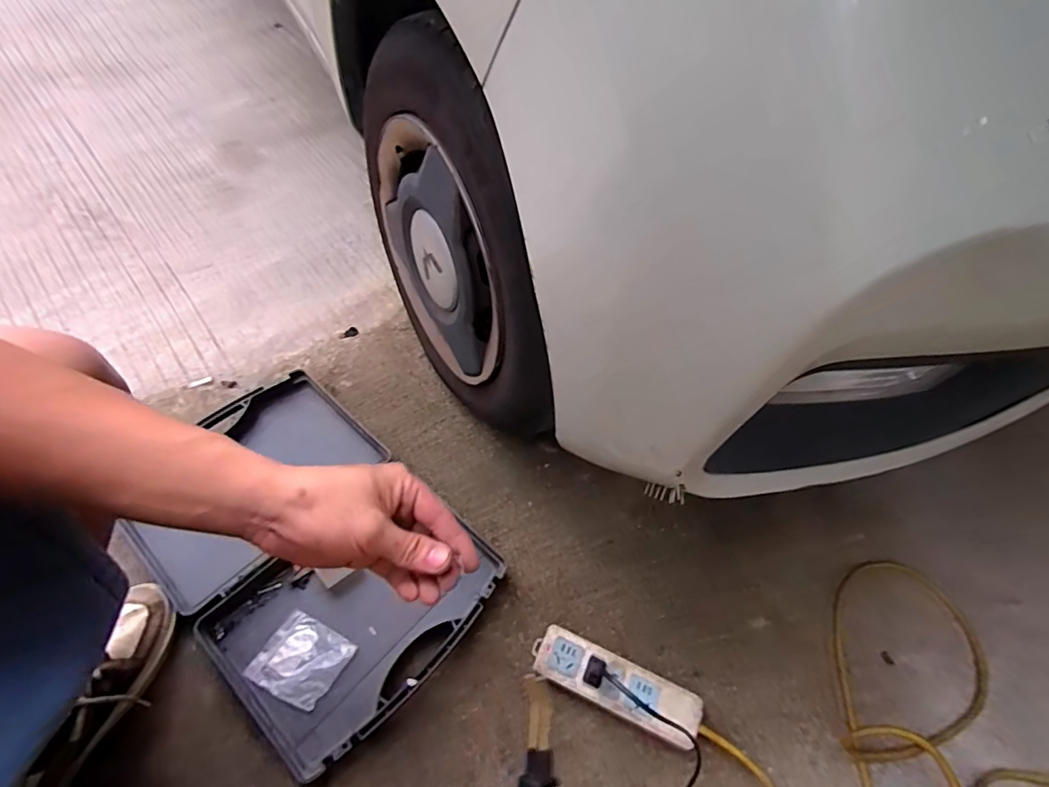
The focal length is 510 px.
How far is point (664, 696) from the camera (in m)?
0.56
